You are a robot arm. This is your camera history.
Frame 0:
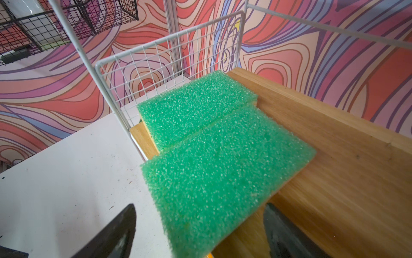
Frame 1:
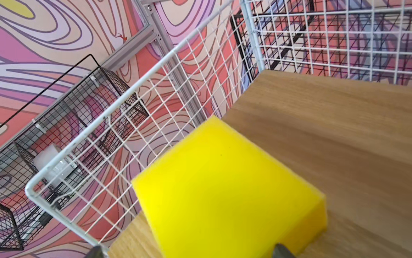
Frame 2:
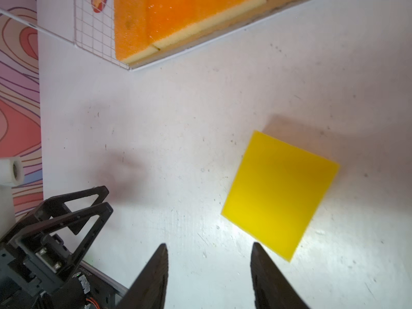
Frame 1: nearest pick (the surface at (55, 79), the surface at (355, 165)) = the surface at (355, 165)
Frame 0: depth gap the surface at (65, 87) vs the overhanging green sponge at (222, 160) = 38.4 cm
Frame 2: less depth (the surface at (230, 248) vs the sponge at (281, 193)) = the sponge at (281, 193)
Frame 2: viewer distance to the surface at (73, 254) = 19.0 cm
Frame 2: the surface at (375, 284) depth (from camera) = 13.9 cm
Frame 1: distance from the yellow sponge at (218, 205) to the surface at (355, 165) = 7.9 cm
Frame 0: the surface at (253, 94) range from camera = 15.3 cm
